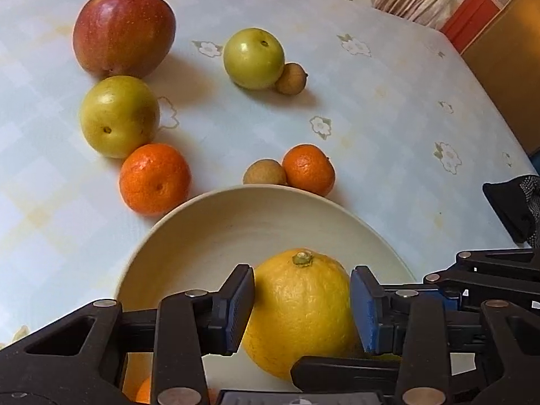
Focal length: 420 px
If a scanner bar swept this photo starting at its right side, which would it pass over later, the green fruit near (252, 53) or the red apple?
the red apple

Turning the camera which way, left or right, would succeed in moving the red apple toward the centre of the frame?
left

